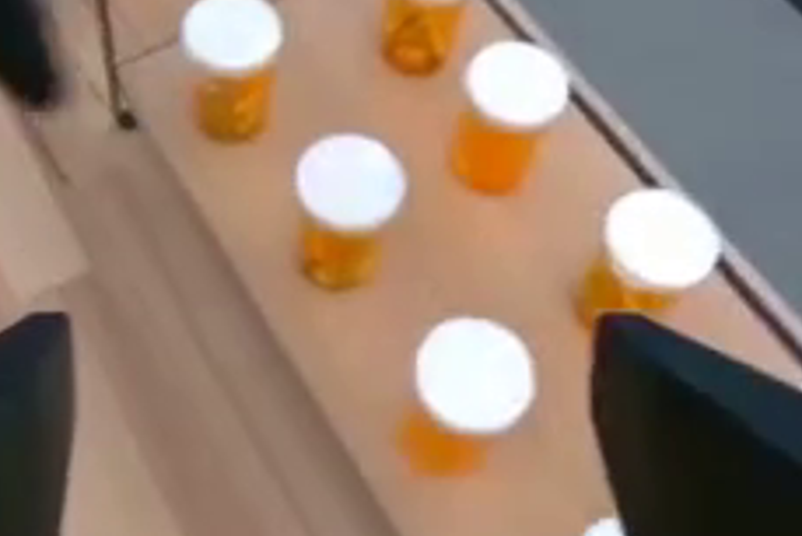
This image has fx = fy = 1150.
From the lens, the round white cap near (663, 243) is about 46 cm away.
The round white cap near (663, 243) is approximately 5 cm in width.
